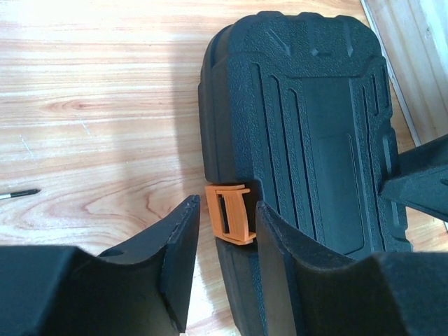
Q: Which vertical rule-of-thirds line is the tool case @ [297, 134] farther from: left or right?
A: left
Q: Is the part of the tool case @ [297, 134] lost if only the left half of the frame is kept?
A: yes
